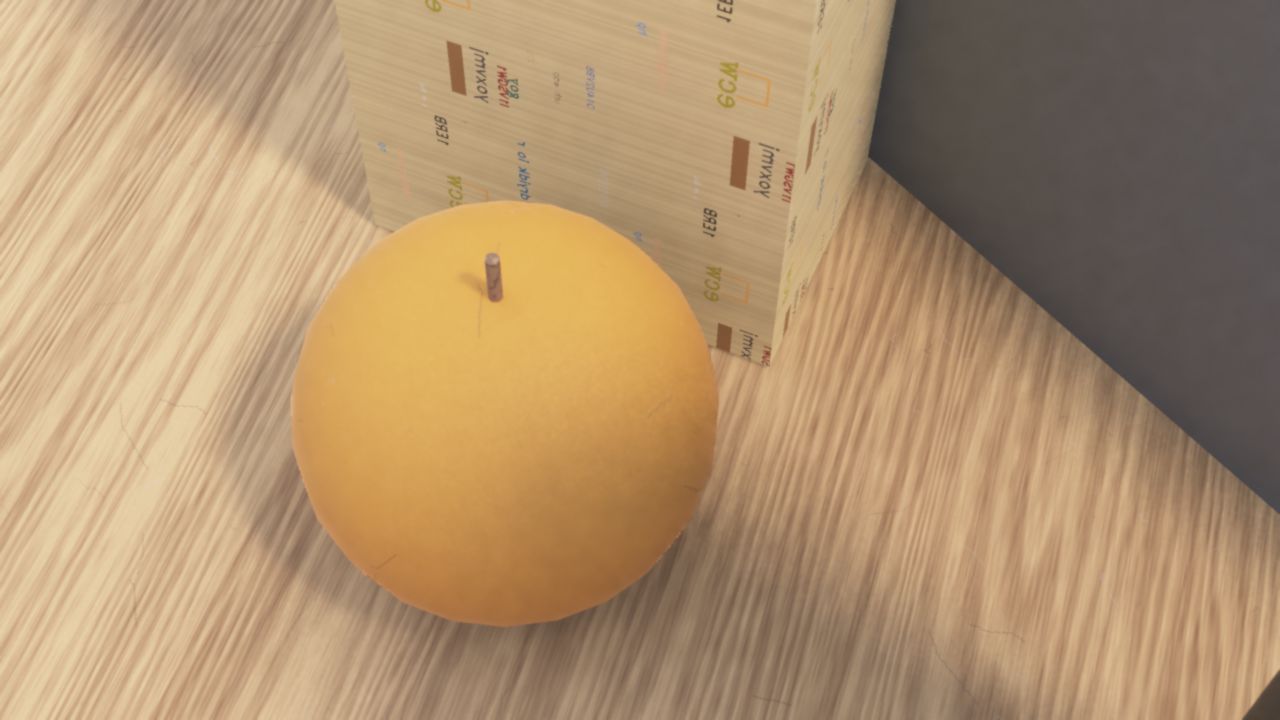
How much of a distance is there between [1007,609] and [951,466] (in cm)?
3.3

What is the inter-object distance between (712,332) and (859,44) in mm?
68

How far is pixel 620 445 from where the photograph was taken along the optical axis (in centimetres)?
28.5

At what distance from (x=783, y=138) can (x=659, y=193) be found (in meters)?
0.035

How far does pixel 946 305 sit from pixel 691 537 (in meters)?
0.079

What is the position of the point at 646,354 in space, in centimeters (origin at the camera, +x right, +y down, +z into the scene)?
(0.1, -0.1, 29.1)

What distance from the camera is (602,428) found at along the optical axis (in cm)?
28.4

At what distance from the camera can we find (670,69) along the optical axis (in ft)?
1.002

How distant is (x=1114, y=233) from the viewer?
1.121ft

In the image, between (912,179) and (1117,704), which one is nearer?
(1117,704)

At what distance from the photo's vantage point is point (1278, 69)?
28.5 centimetres

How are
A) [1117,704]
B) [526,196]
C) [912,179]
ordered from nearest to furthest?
[1117,704]
[526,196]
[912,179]

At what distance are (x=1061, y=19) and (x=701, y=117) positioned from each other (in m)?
0.070

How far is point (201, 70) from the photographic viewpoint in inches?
16.19

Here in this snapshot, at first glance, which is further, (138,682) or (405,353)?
(138,682)

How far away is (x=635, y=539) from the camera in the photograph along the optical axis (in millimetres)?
295

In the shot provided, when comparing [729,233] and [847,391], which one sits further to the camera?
[847,391]

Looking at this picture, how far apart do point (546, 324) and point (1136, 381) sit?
5.54 inches

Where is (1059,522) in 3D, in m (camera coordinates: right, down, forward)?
(0.083, 0.032, 0.345)

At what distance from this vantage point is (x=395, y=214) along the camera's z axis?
37.8cm

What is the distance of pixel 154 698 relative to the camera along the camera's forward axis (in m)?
0.322

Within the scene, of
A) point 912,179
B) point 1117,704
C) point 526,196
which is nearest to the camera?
point 1117,704

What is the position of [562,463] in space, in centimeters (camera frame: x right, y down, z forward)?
(-1.2, 1.7, 28.2)
